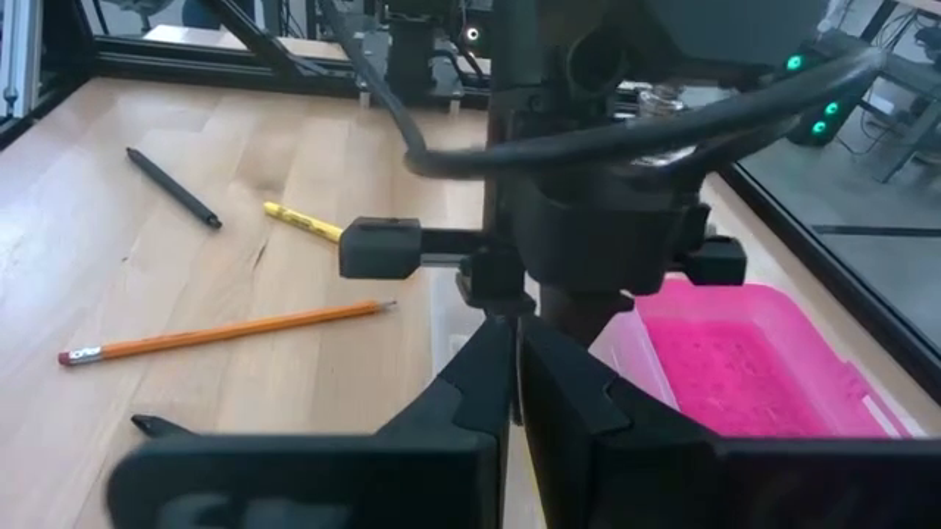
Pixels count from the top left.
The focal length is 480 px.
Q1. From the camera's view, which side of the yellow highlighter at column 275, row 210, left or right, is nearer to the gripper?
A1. right

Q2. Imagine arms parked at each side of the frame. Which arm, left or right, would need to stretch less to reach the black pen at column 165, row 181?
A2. left

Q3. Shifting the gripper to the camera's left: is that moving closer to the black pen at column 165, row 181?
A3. yes

